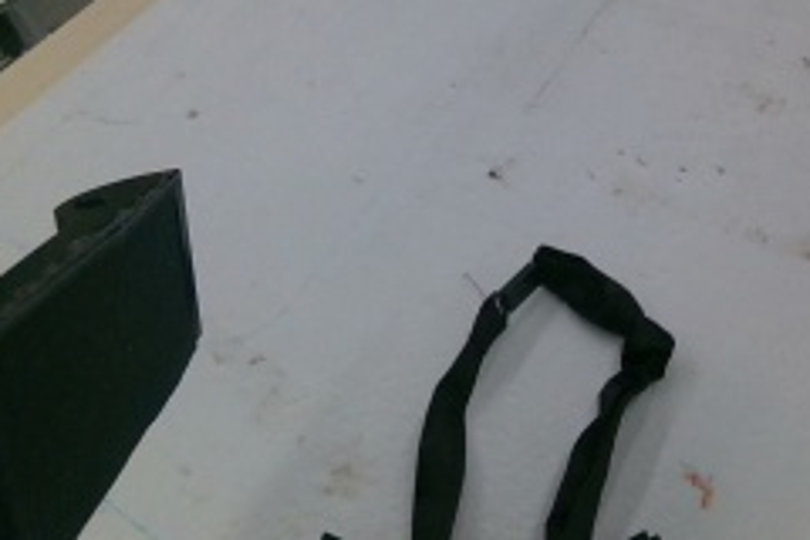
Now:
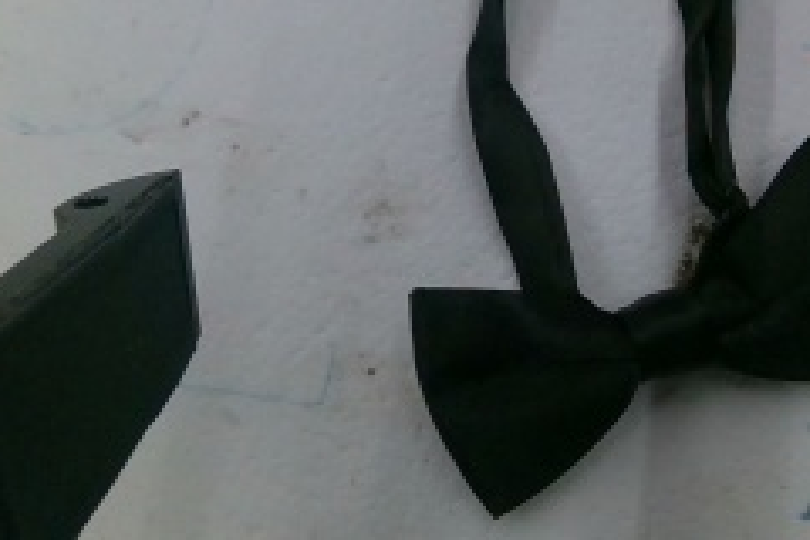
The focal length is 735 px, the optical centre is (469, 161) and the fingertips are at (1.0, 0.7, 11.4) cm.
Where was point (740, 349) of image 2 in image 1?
out of view
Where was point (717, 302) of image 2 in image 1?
out of view
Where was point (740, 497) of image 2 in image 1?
out of view
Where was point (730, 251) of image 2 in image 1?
out of view
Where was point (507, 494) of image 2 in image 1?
out of view
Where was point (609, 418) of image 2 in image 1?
out of view
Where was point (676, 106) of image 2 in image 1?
[561, 472]
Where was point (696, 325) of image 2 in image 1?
out of view
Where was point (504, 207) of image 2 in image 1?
[419, 502]
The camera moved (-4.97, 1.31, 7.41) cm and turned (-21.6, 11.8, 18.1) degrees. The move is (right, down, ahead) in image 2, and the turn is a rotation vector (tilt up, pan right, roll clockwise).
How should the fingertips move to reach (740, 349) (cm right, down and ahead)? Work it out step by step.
Match in image 1: out of view, so can't triangulate
Estimated depth ≈ 13.9 cm
Right of the camera = (x - centre x) * depth / focal length = (740 - 469) * 13.9 / 735 = 5.1 cm
Down from the camera = (y - centre y) * depth / focal length = (349 - 161) * 13.9 / 735 = 3.6 cm
From the fingertips = (right, down, depth) - fingertips = (5.1, 3.6, 13.9) - (1.0, 0.7, 11.4) = (4.1, 2.9, 2.5) cm
If I closed now, would that point be between the fingertips? no
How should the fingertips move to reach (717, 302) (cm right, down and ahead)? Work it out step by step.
Match in image 1: out of view, so can't triangulate
Estimated depth ≈ 13.9 cm
Right of the camera = (x - centre x) * depth / focal length = (717 - 469) * 13.9 / 735 = 4.7 cm
Down from the camera = (y - centre y) * depth / focal length = (302 - 161) * 13.9 / 735 = 2.7 cm
From the fingertips = (right, down, depth) - fingertips = (4.7, 2.7, 13.9) - (1.0, 0.7, 11.4) = (3.7, 2.0, 2.5) cm
If I closed now, would that point be between the fingertips? no
